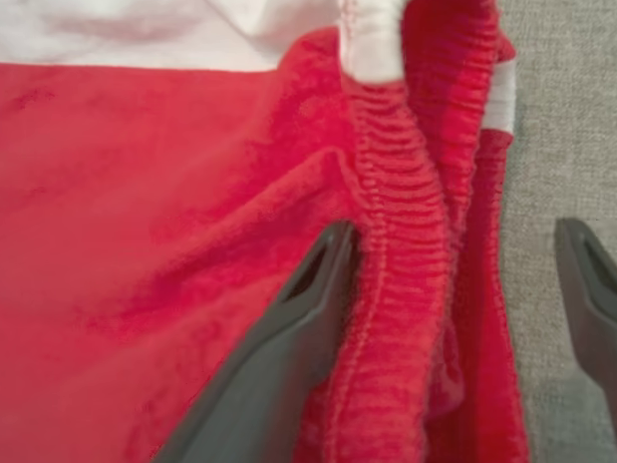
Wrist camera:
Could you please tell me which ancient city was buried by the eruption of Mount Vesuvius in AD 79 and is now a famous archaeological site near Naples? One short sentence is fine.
The city was Pompeii.
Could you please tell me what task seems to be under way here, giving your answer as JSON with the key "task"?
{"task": "handling a garment with a gripper"}
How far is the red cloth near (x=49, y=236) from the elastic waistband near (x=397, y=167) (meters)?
0.111 meters
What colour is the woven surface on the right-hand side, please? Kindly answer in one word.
Grey
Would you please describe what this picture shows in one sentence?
A close-up shows a red and white garment with a gathered elastic band lying on a grey woven surface, with two dark gripper fingers reaching in from the bottom and right.
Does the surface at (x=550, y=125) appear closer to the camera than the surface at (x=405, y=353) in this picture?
No
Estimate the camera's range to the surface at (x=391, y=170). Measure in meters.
0.092 meters
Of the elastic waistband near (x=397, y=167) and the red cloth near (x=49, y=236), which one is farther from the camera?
The red cloth
